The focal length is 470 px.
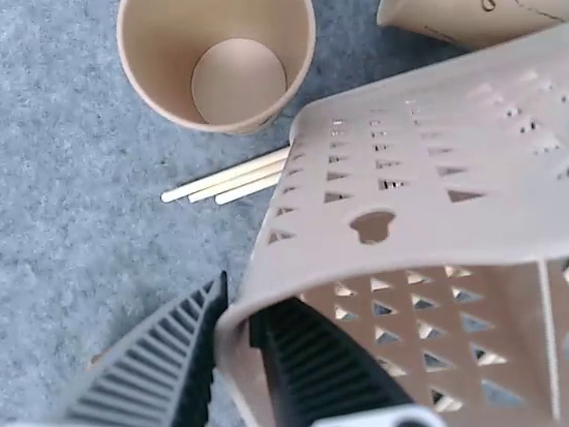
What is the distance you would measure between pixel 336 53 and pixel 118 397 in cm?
22.2

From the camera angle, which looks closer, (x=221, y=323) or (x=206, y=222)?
(x=221, y=323)

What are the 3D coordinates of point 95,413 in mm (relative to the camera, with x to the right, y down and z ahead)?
(-31, 33, 77)

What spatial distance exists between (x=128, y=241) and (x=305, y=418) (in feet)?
0.699

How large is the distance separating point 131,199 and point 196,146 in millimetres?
48

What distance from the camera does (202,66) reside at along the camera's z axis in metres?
0.262

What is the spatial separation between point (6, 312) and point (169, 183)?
126 millimetres

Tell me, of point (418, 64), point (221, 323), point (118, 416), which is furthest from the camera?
point (418, 64)

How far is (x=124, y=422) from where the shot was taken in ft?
0.251

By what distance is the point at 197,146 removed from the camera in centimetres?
26.4

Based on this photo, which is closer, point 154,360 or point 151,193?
point 154,360

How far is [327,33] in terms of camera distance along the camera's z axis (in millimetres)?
259

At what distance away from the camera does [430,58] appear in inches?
10.11

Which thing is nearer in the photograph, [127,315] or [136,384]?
[136,384]

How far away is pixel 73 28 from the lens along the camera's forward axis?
0.266m

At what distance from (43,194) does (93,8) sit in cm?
11.1

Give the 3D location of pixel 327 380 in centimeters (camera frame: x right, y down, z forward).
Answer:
(0.8, 3.0, 8.5)

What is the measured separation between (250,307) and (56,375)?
23.0 centimetres

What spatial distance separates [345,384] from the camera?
0.083m

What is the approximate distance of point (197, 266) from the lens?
0.875 feet

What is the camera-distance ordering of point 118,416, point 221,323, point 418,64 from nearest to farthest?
point 118,416 < point 221,323 < point 418,64

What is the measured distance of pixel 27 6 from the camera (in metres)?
0.267

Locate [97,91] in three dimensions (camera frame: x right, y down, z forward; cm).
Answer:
(-10.7, -7.0, 26.6)
